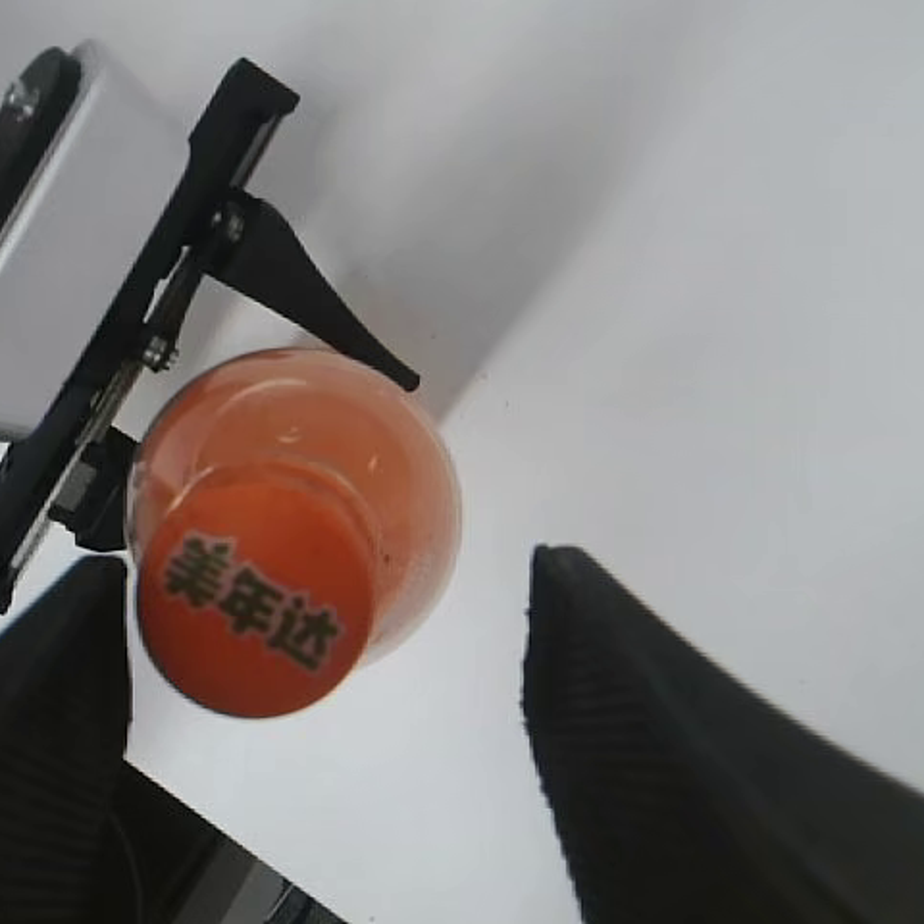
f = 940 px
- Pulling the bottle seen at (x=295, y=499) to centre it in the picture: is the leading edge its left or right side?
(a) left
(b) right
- b
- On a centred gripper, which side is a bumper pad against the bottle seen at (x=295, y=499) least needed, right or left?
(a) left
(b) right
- b
